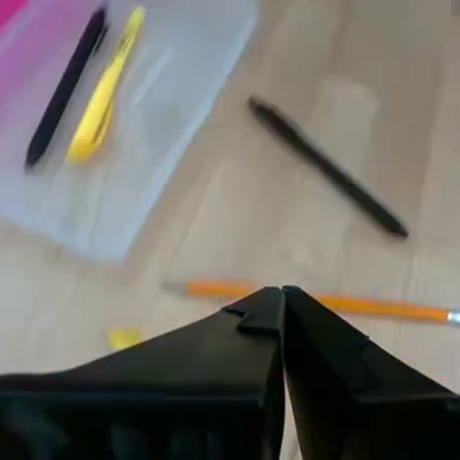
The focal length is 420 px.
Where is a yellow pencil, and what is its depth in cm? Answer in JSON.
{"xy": [210, 289], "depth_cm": 24.2}
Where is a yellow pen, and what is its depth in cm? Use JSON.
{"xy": [91, 129], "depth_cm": 26.2}
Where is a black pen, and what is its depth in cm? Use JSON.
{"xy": [267, 113], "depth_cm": 29.8}
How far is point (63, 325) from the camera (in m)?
0.226
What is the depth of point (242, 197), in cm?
27.3
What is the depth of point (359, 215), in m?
0.279
